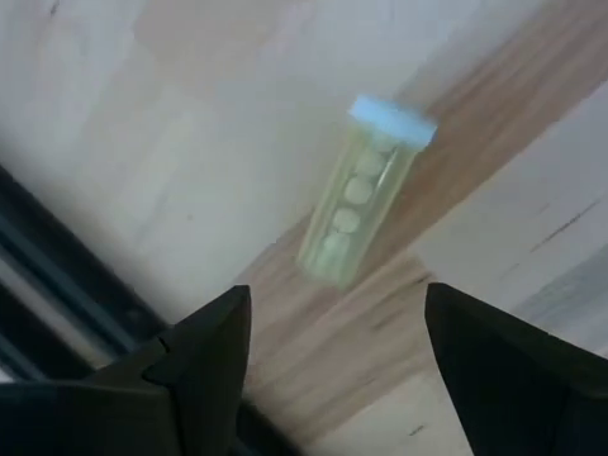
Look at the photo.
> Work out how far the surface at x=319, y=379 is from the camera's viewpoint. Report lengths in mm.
around 179 mm
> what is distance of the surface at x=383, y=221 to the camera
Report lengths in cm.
around 15.4 cm
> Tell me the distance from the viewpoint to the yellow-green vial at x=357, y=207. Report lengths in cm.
around 15.5 cm
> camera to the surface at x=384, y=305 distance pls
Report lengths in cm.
around 16.4 cm
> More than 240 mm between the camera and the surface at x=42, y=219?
no
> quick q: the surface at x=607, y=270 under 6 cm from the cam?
no
